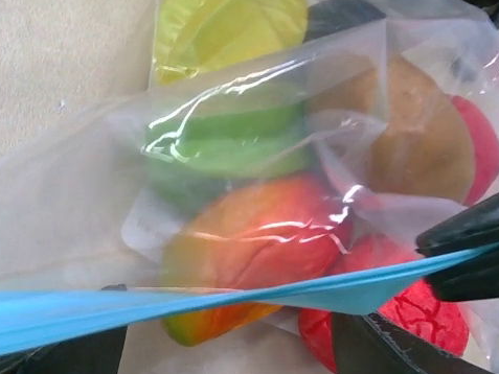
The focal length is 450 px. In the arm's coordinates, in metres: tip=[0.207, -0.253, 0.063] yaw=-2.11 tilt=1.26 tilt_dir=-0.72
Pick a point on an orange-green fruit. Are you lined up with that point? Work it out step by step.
Orange-green fruit: pixel (272, 229)
Spot straight below the gripper: (227, 297)
Error right in the picture ~ 0.016 m
Error up in the picture ~ 0.026 m
Picture right, in the arm's axes = (cos(yaw), sin(yaw)) = (cos(-2.11), sin(-2.11)) = (-0.513, -0.858)
Picture up, in the arm's axes = (-sin(yaw), cos(yaw)) = (0.858, -0.513)
Move = error right * picture right + error up * picture up = 0.016 * (-0.513, -0.858) + 0.026 * (0.858, -0.513) = (0.014, -0.027) m
New position = tip + move = (0.207, -0.253) + (0.014, -0.027) = (0.221, -0.280) m
Distance to move = sqrt(0.014**2 + (-0.027)**2) = 0.030 m
Lined up (within 0.02 m)? 0.030 >= 0.02, so no
